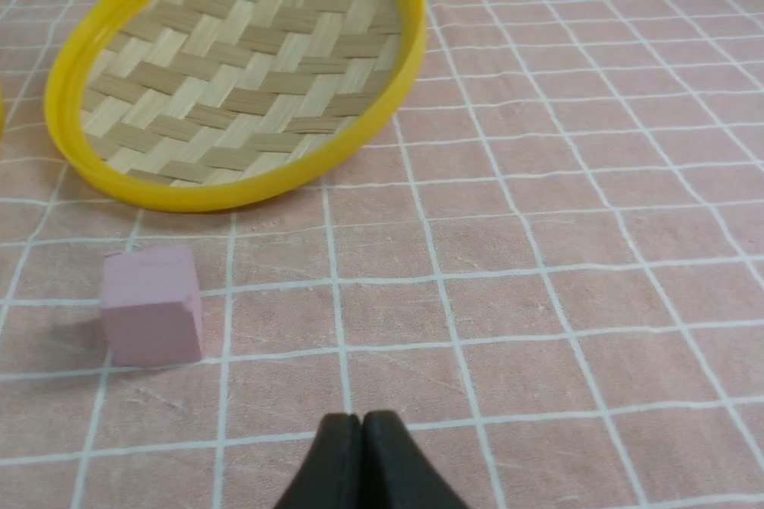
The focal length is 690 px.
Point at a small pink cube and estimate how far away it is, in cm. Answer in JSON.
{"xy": [151, 294], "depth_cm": 26.1}
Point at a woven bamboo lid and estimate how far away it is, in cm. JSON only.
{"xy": [233, 81], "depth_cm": 41.9}
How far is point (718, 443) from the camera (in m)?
0.246
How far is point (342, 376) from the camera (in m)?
0.273
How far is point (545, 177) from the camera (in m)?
0.369
